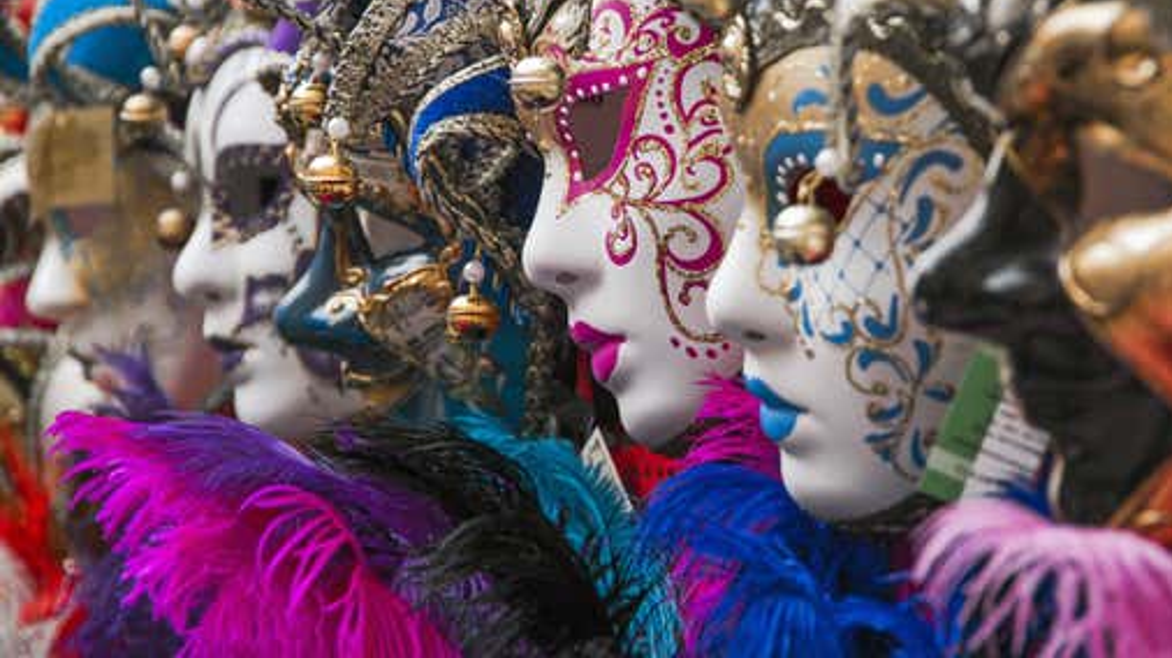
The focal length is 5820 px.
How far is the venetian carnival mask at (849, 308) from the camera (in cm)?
256.9
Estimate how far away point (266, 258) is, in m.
3.147
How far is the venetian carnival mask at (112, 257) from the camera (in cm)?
341.9
